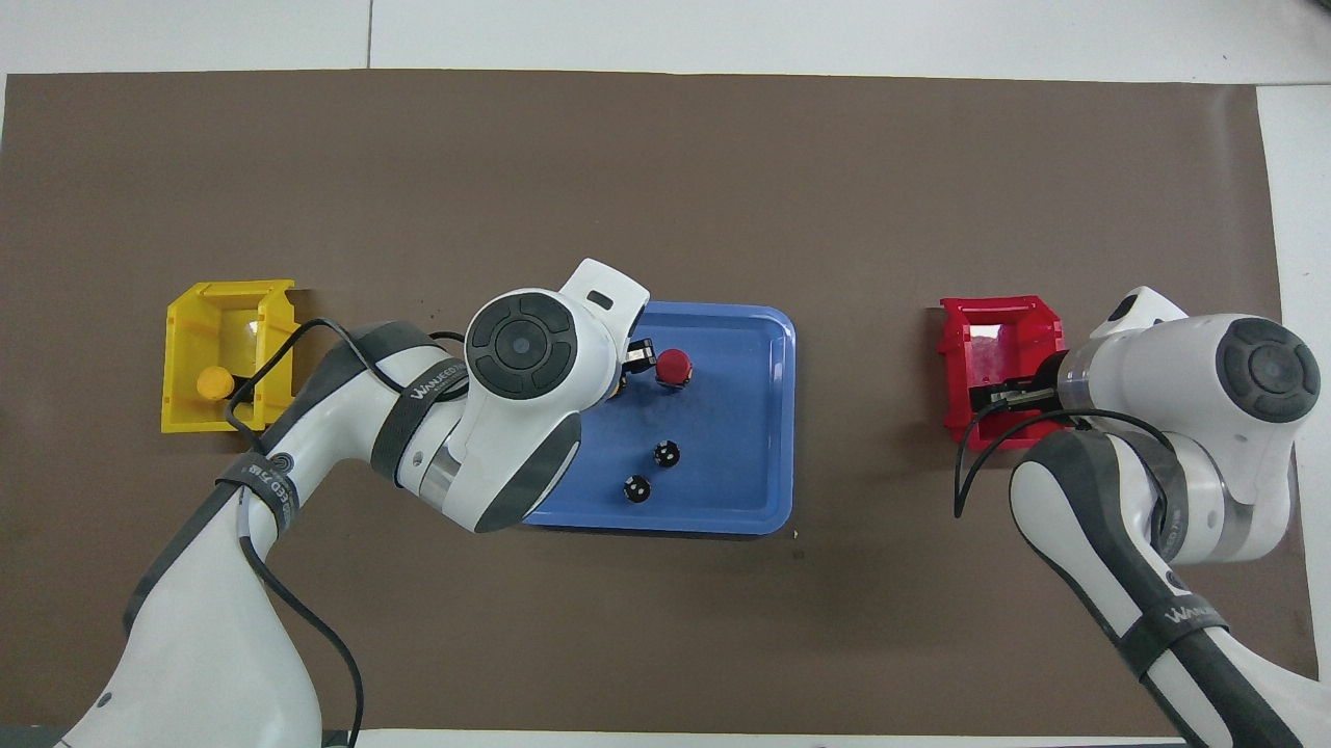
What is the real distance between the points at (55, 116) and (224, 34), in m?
0.234
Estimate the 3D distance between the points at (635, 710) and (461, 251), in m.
0.581
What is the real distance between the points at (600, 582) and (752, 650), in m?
0.191
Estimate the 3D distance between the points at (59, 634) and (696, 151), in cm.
93.9
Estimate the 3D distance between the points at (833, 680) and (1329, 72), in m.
0.979
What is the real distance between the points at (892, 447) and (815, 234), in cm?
27.6
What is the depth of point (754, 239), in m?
0.881
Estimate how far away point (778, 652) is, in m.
0.817
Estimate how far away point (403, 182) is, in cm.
88.5
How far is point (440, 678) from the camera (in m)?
0.816
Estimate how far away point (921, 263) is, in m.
0.879
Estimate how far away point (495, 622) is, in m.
0.821
